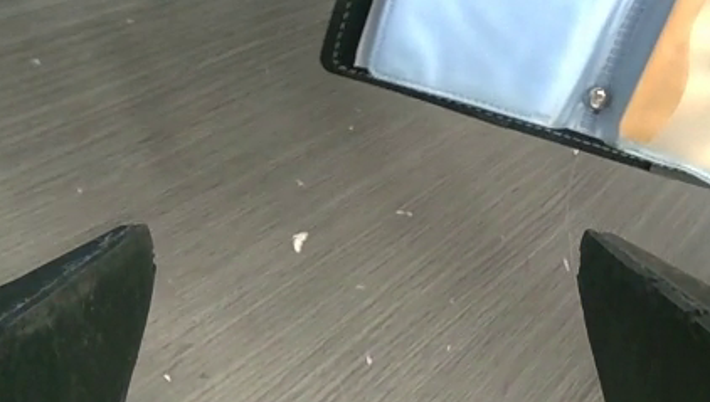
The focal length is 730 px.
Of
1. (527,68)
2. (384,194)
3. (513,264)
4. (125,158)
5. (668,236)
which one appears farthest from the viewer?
(668,236)

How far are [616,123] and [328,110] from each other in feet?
0.616

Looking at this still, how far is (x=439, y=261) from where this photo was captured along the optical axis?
1.236ft

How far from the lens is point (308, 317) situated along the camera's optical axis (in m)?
0.324

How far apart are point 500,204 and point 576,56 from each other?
23.3cm

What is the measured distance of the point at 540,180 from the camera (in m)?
0.440

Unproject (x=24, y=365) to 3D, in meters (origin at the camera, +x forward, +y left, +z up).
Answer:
(0.098, 0.044, -0.022)

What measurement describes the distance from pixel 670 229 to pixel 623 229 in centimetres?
5.8

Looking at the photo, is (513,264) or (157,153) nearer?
(157,153)

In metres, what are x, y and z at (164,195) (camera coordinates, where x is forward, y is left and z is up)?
(0.299, 0.077, 0.002)

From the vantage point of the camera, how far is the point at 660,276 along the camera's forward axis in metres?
0.112

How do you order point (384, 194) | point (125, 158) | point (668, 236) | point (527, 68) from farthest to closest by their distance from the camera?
point (668, 236) → point (384, 194) → point (125, 158) → point (527, 68)

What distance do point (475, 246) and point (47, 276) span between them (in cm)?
30.1

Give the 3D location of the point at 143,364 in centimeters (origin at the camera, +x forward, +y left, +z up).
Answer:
(27.8, 7.9, -6.1)

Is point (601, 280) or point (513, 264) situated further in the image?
point (513, 264)

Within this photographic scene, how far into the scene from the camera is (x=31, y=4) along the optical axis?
0.934ft

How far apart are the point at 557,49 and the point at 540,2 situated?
0.013 meters

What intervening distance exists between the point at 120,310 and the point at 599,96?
13.2 cm

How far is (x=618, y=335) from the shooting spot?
0.126 metres

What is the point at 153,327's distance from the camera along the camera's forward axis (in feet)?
0.931

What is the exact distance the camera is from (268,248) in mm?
320

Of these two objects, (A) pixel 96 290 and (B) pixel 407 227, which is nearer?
(A) pixel 96 290

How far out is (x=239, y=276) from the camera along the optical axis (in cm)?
30.9
